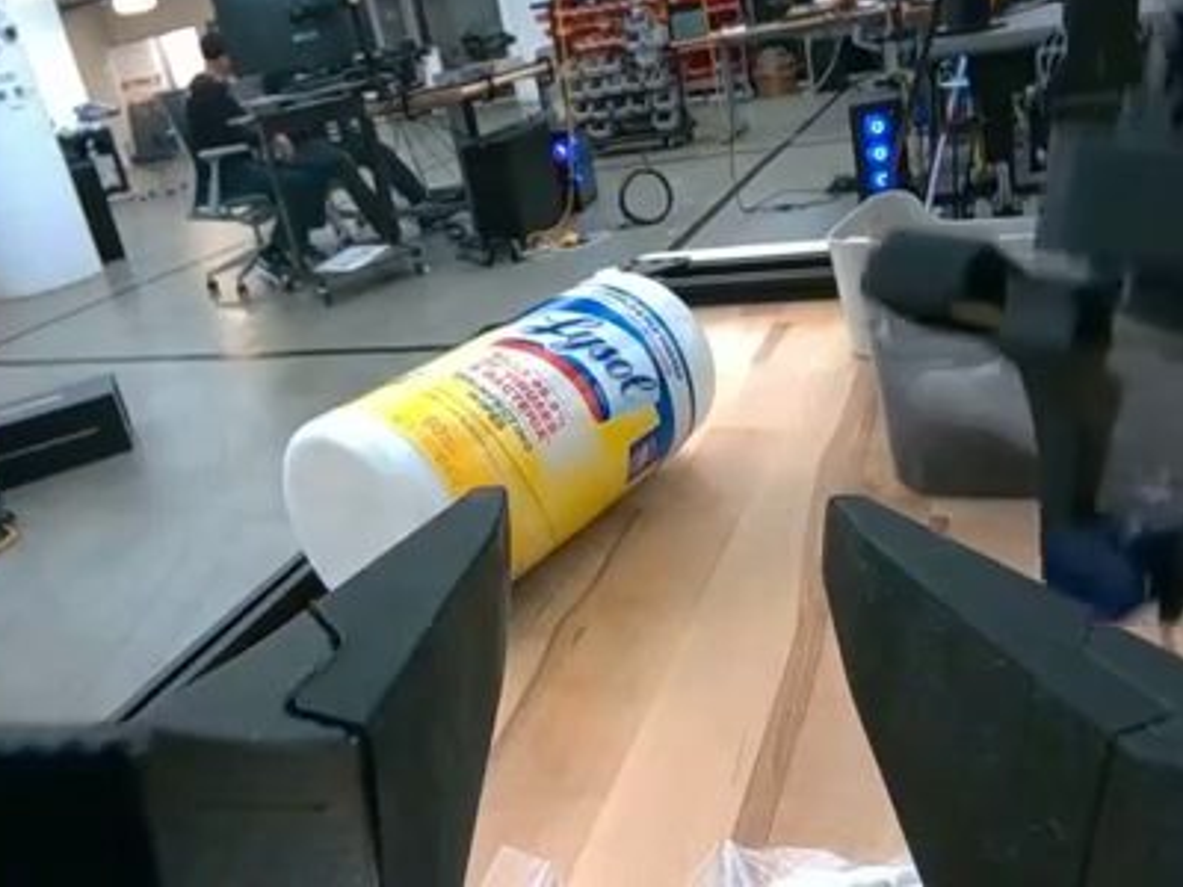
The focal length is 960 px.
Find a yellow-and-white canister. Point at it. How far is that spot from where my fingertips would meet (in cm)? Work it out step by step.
Where the fingertips would meet: at (671, 535), depth ≈ 11.0 cm
Yellow-and-white canister: at (501, 415), depth ≈ 42.9 cm
Forward = object depth − fingertip depth = 42.9 − 11.0 = 31.9 cm
Right of the fingertips ≈ -4.6 cm
Down from the fingertips ≈ 0.2 cm
Total distance = √(forward² + right² + down²) = √(31.9² + (-4.6)² + 0.2²) = 32.2 cm
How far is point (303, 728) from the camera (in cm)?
5.8
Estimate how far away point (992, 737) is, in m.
0.072
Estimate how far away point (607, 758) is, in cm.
37.0
